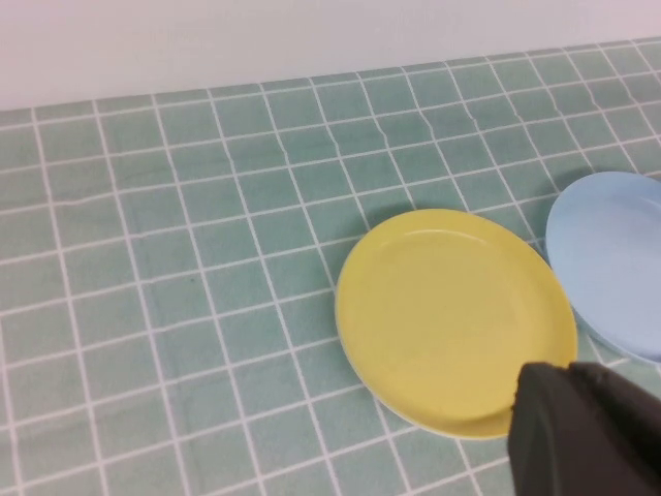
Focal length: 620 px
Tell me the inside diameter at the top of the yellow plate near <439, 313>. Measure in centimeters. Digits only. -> 18.9
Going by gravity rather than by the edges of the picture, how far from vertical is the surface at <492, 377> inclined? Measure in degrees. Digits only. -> 87
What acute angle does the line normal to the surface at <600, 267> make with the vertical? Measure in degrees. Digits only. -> 3
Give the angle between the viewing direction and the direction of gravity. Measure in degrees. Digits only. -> 32
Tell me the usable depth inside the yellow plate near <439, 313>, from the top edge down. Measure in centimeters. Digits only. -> 1.4
